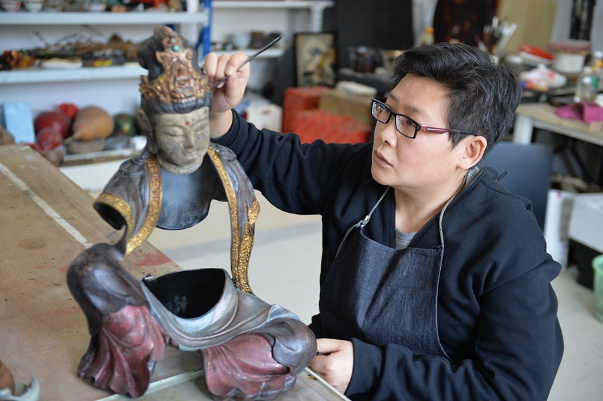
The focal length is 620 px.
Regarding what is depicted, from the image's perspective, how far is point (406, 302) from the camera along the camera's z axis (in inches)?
48.8

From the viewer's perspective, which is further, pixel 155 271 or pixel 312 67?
pixel 312 67

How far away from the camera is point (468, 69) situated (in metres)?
1.15

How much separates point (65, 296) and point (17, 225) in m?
0.38

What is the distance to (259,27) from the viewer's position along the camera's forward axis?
499 centimetres

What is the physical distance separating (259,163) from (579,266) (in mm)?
2128

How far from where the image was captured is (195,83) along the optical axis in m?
0.91

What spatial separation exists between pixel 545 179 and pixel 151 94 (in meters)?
2.08

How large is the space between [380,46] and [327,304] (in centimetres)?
402

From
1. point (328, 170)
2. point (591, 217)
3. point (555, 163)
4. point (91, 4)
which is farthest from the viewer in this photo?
point (555, 163)

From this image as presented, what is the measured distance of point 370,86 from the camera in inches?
167

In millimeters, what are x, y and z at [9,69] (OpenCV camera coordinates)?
(-1564, -700, 3338)

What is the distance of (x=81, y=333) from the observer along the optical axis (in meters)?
1.10

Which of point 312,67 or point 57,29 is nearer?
point 57,29

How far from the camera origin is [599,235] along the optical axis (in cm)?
279

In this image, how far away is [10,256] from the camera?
53.0 inches

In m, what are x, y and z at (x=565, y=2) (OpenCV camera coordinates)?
(2.02, -1.52, 4.77)

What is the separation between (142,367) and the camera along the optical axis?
3.05ft

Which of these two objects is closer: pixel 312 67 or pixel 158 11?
pixel 158 11

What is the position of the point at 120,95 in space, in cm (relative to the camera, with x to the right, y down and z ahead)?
(-125, -73, 430)

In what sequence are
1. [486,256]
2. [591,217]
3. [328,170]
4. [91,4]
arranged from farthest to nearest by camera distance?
[91,4]
[591,217]
[328,170]
[486,256]

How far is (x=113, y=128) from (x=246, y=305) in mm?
3191

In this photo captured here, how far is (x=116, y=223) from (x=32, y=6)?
9.11 feet
